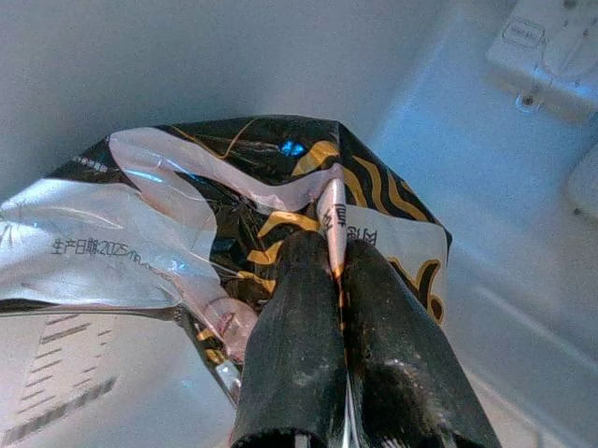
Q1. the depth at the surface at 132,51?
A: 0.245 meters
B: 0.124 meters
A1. B: 0.124 meters

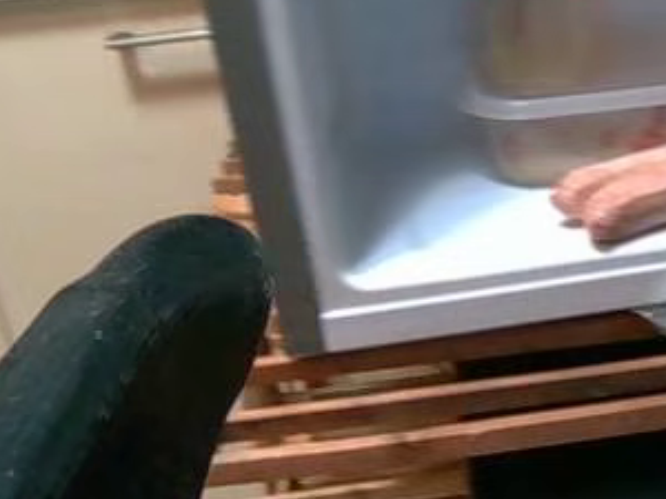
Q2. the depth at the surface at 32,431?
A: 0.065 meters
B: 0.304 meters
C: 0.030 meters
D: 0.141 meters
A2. A: 0.065 meters

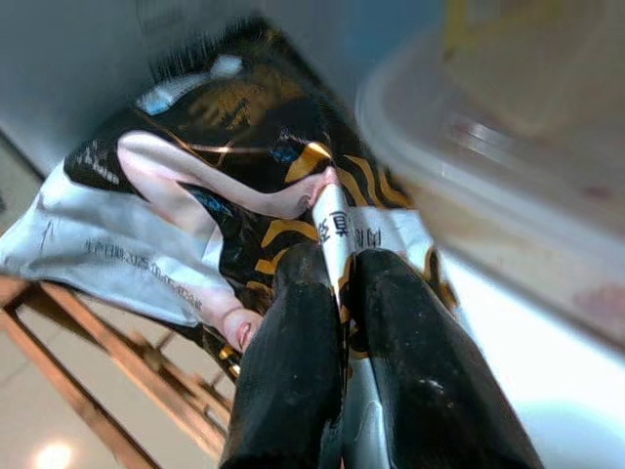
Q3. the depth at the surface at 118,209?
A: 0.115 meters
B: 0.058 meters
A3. A: 0.115 meters

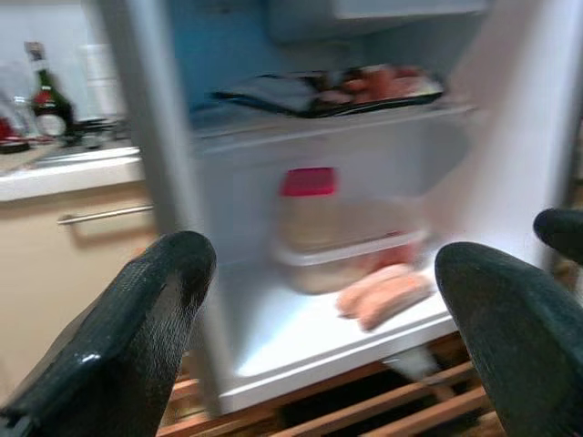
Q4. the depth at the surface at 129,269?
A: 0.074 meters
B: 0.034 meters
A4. A: 0.074 meters

